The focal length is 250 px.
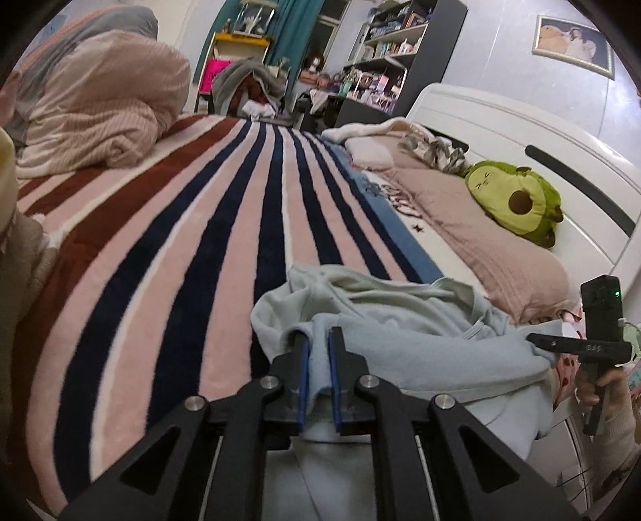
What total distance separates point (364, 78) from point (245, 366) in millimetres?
2417

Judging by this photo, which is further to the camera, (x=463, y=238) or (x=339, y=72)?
(x=339, y=72)

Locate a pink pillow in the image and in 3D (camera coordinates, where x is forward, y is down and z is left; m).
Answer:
[480,248], at (0.423, -0.047, -0.331)

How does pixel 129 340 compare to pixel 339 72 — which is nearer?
pixel 129 340

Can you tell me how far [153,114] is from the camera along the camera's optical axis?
38.7cm

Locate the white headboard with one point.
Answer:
[521, 132]

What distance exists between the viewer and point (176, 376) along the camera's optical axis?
0.437 ft

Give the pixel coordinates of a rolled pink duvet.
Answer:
(100, 100)

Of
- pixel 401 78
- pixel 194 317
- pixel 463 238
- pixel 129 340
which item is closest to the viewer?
pixel 129 340

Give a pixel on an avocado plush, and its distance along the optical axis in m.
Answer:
(517, 200), 0.540 m

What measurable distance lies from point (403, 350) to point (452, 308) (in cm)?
19.3

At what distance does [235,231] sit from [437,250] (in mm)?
383

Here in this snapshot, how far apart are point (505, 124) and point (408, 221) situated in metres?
0.786

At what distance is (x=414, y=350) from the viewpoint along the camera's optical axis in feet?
0.474

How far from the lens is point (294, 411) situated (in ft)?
0.215

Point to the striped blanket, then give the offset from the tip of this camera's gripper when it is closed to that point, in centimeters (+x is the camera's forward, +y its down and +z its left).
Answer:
[200,224], offset (14.4, -9.3, 14.5)

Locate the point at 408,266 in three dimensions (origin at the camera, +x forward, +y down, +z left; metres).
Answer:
(0.367, -0.008, -0.140)

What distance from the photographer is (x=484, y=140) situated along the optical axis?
787mm

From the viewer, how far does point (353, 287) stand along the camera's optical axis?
0.244m

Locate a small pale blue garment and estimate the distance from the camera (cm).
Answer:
(400, 320), 24.0 cm

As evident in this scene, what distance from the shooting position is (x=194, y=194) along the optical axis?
0.332 meters

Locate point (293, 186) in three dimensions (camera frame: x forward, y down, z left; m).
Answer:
(0.480, -0.174, 0.051)

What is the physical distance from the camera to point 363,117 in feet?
4.148
